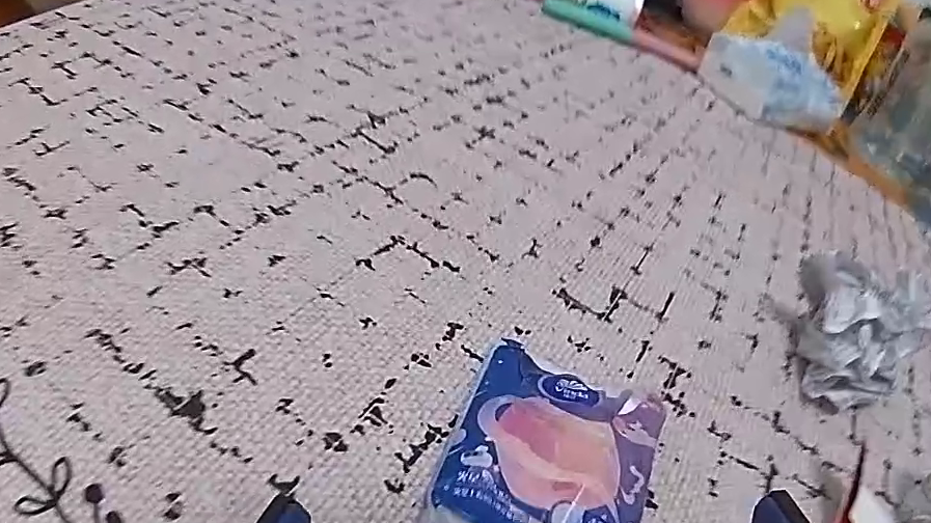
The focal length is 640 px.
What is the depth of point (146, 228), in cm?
19.6
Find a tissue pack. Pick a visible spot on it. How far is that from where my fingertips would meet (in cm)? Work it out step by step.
Where the fingertips would meet: at (526, 498), depth ~ 13.1 cm
Tissue pack: at (537, 493), depth ~ 15.4 cm
Ahead = object depth - fingertip depth = 15.4 - 13.1 = 2.3 cm
Right of the fingertips ~ 0.3 cm
Down from the fingertips ~ 0.5 cm
Straight-line distance = sqrt(ahead**2 + right**2 + down**2) = sqrt(2.3**2 + 0.3**2 + 0.5**2) = 2.4 cm
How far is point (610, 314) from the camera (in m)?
0.251
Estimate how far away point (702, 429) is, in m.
0.223
